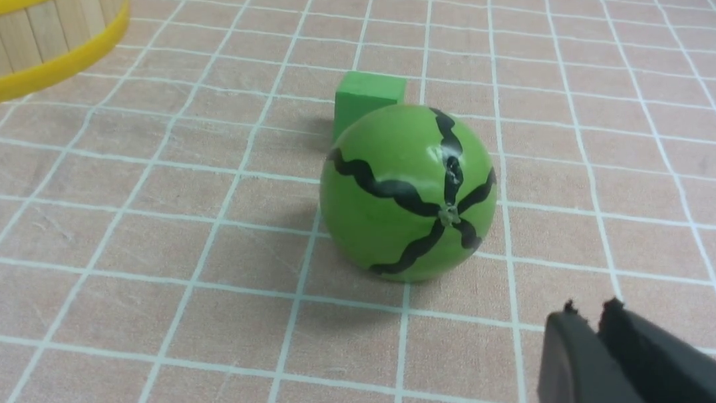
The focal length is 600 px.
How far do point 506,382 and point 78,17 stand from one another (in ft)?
1.107

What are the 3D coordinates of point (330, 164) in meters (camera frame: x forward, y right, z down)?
(0.257, -0.012, -0.016)

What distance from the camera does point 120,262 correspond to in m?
0.284

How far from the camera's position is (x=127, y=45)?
1.411 ft

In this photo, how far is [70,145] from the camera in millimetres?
347

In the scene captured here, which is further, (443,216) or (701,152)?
(701,152)

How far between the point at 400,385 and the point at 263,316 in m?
0.067

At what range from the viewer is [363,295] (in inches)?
10.83

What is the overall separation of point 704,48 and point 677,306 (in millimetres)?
261

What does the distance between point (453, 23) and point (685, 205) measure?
22.3cm

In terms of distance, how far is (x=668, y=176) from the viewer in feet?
1.132

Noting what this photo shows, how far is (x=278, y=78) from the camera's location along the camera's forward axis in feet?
1.331

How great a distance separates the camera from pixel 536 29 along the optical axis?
1.532 ft

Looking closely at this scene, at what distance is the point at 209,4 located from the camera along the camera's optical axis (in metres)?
0.480

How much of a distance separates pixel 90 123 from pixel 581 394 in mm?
342

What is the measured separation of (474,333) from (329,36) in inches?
10.61

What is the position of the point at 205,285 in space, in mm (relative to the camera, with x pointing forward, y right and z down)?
(276, -70, 39)

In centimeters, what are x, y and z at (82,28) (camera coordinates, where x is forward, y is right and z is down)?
(39.2, -18.1, -11.3)

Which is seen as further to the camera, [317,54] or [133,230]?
[317,54]

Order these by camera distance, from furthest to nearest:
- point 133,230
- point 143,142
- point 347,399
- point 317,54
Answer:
point 317,54 > point 143,142 > point 133,230 > point 347,399

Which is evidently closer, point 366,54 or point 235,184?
point 235,184

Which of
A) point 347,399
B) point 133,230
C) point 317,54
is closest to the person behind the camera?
point 347,399

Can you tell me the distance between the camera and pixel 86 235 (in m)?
0.296
